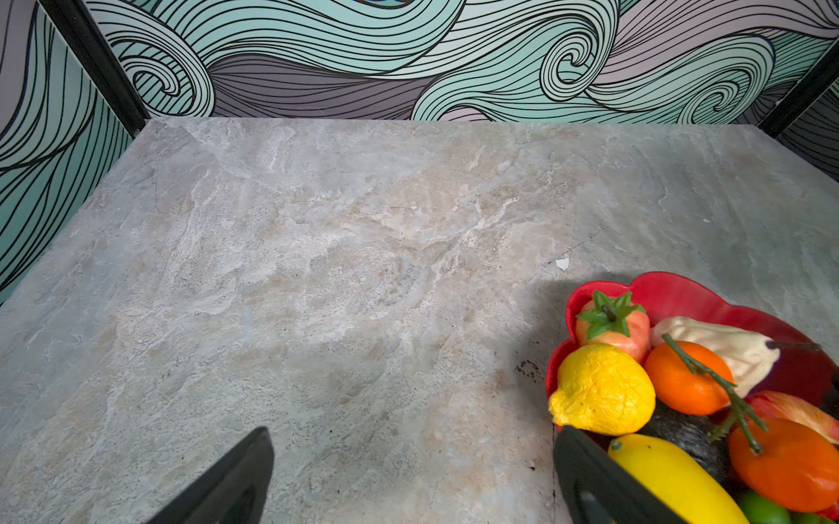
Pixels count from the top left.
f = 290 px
By how much should the gripper move forward to bring its tips level with the red scalloped fruit bowl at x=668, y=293?
[1] 0.116 m
[2] 0.175 m
=> 2
Tell me which way, left or right, the TCP should go for the red scalloped fruit bowl.
[1] right
[2] left
=> 1
